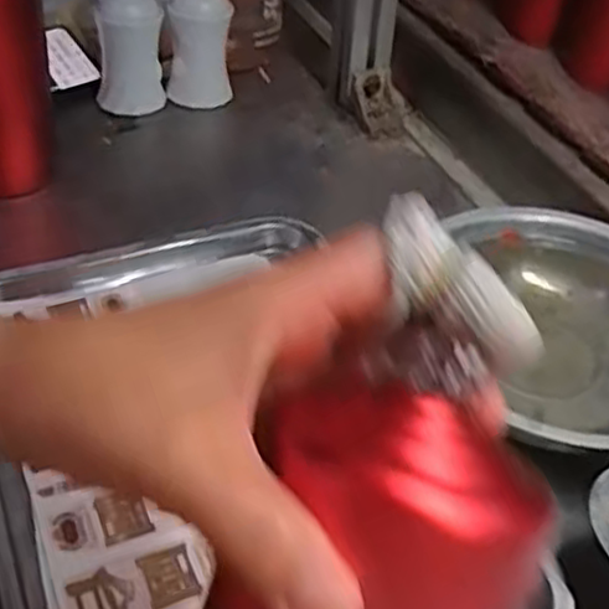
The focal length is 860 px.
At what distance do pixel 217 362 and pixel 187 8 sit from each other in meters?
0.589

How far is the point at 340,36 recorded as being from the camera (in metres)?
0.787

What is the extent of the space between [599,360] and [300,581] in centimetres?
41.3

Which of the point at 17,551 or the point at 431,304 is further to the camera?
the point at 17,551

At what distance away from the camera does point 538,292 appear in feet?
1.948

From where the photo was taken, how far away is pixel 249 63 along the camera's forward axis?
0.858 meters

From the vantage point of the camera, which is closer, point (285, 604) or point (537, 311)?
point (285, 604)

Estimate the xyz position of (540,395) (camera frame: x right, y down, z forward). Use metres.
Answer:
(0.144, 0.055, 0.529)

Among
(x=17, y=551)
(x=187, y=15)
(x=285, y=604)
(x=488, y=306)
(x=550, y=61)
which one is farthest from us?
(x=550, y=61)

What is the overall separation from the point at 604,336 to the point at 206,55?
426 millimetres

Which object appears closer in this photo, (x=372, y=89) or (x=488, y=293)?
(x=488, y=293)

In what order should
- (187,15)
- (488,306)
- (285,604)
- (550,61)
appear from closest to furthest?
(285,604), (488,306), (187,15), (550,61)

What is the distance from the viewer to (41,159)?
2.255ft

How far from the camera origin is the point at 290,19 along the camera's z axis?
827 mm

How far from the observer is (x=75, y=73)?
77.2 cm

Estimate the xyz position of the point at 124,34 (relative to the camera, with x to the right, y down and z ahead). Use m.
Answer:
(-0.151, -0.227, 0.708)

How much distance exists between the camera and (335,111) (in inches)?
31.22

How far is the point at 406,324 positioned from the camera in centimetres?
24.5

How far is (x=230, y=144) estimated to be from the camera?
30.46 inches

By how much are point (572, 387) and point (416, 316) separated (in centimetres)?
32.8

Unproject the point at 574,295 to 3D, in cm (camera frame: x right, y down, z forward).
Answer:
(18.4, -0.6, 58.8)

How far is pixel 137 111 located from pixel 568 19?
0.431 meters
